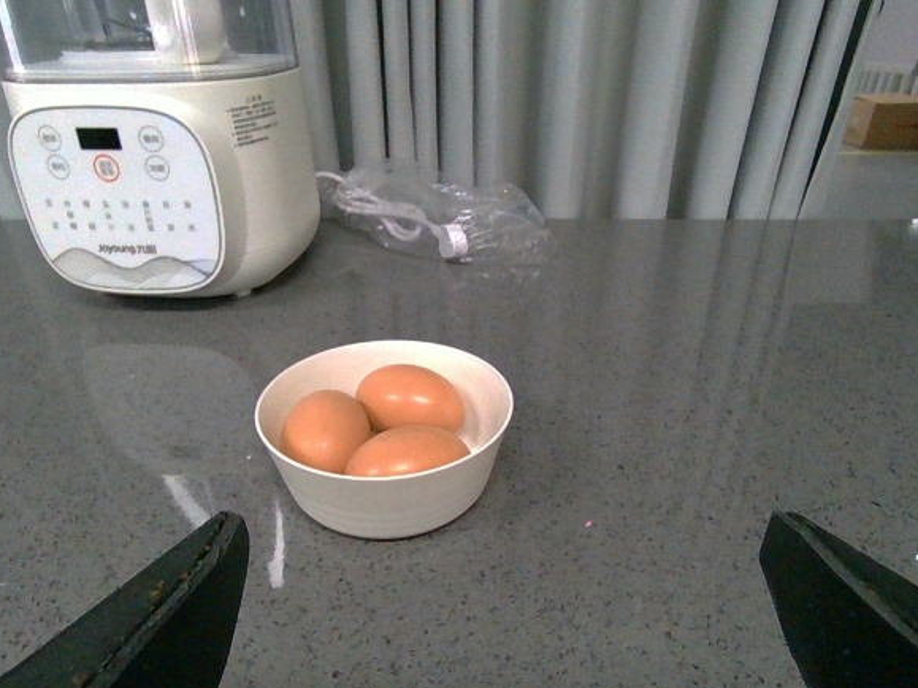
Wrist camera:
Q: In the gripper's frame, what is the left/right and up/down move toward the white kitchen appliance? Reply in plain English.
A: Jog 7.7 inches to the left and 0.1 inches up.
Q: Estimate the straight-line distance from the gripper tips to the white bowl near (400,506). Reply in plain English.
A: Looks like 6.3 inches.
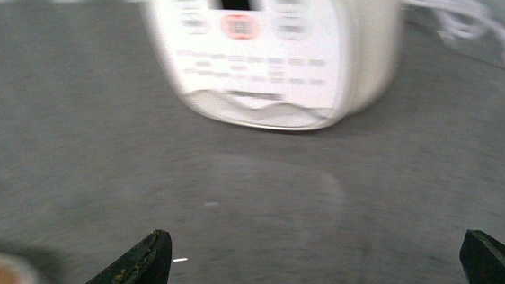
Q: In the gripper's frame, what is the left/right and up/down move toward the white kitchen appliance? Reply in plain English.
A: Jog 0.4 inches to the left and 0.9 inches up.
